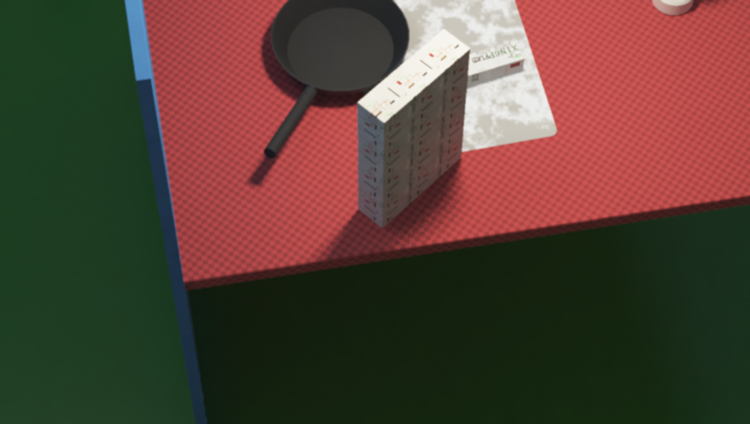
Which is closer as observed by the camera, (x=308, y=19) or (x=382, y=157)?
(x=382, y=157)

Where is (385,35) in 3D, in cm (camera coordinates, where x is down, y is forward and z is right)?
(-31.0, 326.4, 1.8)

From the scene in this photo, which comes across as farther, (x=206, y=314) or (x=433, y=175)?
(x=206, y=314)

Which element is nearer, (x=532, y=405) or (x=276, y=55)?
(x=276, y=55)

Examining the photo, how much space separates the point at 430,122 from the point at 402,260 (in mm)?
848

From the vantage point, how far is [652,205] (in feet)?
10.117

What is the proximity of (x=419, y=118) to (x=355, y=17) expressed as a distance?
0.451m

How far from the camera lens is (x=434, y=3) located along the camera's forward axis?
10.852 feet

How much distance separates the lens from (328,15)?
3287 millimetres

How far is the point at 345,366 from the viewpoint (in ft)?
11.872

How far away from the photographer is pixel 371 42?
3255 millimetres

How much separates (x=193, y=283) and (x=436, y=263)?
2.771ft

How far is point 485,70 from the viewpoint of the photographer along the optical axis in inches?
125.38

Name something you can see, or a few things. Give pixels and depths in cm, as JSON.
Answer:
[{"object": "box", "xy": [411, 127], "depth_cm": 289.1}]

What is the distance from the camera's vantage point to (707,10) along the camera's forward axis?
10.842ft

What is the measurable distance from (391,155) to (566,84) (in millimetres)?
460

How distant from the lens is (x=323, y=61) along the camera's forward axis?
10.608 ft

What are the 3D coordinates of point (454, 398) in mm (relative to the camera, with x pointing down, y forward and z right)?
(360, 3582, 152)
